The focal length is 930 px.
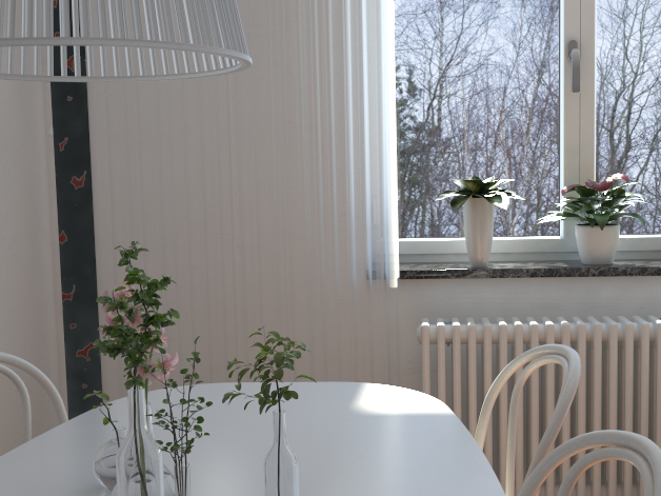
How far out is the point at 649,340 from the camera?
116 inches

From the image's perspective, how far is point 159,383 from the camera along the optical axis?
321 centimetres

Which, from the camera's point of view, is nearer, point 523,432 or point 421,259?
point 523,432

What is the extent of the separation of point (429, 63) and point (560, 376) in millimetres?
1203

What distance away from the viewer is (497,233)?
133 inches

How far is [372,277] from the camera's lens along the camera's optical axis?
10.2ft

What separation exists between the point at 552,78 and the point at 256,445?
2.09 meters

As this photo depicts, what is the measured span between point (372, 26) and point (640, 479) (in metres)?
1.69

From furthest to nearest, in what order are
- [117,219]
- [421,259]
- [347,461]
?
[421,259] > [117,219] > [347,461]

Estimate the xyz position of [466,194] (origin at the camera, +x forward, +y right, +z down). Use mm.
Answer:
(3154, 463, -182)

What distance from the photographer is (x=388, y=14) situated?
302 cm

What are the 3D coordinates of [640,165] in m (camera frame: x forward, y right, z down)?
(3.32, 1.11, -0.29)

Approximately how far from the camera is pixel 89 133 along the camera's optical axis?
3.18m

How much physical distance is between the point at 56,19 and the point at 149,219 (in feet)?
2.47

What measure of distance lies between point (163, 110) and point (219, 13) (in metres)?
2.40

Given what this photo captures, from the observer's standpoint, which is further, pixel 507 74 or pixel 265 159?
pixel 507 74

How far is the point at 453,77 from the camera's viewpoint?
11.0 ft

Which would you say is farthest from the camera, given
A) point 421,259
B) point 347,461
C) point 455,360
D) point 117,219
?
point 421,259

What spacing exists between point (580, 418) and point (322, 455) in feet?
5.03

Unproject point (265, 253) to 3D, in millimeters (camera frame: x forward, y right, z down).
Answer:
(3130, -216, 18)

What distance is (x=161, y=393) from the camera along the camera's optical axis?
7.08 ft

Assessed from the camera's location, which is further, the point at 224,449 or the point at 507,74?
the point at 507,74

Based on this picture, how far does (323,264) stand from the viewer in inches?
123
